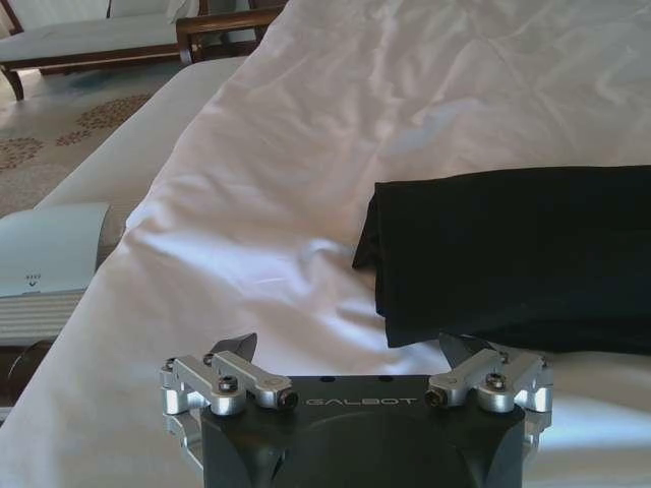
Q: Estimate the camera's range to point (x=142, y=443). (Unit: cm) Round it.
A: Somewhere near 21 cm.
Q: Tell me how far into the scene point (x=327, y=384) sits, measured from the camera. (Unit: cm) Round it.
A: It's 13 cm away.
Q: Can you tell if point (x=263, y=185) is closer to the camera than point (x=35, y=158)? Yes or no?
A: yes
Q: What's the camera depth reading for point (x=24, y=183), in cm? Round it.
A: Somewhere near 189 cm.
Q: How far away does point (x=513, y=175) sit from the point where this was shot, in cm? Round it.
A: 34 cm or so.
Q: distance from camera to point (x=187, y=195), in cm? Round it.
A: 37 cm, roughly.
